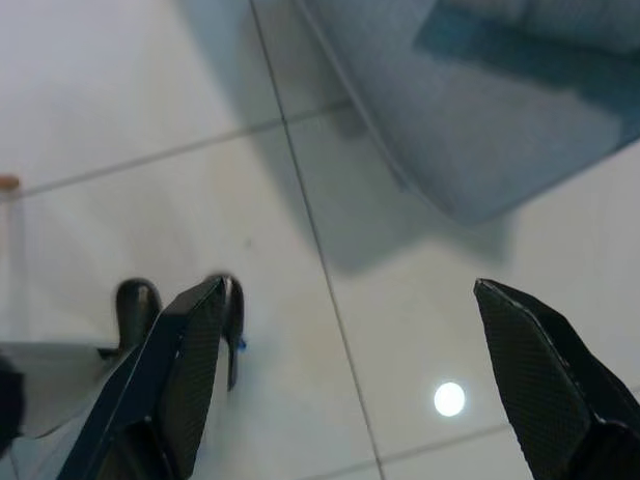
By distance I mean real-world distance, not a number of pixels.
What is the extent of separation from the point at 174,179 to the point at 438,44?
1.594ft

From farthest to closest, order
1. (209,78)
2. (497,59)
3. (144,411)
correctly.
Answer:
1. (209,78)
2. (497,59)
3. (144,411)

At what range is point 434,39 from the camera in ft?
0.949

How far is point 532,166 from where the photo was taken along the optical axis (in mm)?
294

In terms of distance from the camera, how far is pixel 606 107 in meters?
0.287

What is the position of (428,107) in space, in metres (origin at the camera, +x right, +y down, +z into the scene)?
(0.077, -0.094, 0.295)

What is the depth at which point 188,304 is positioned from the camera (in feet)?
0.302

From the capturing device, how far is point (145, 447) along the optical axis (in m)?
0.069

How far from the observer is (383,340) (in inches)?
27.03

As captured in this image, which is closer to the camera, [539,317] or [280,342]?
[539,317]

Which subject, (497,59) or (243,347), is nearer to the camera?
(497,59)

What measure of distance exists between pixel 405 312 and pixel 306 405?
22.1cm

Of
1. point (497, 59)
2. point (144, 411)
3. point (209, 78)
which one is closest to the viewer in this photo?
point (144, 411)

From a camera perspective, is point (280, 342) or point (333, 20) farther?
point (280, 342)

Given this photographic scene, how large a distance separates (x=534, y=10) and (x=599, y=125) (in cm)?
9.0

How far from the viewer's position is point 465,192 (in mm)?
301

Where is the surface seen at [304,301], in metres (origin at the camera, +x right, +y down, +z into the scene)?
(-0.025, 0.099, 0.676)

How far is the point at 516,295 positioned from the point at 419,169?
22.3cm

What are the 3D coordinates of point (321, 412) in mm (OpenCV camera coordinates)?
(2, 282, 686)

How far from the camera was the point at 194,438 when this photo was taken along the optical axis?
0.279 ft

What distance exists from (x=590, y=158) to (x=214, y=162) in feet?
1.687

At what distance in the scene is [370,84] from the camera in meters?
0.305

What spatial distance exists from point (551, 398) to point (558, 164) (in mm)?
265
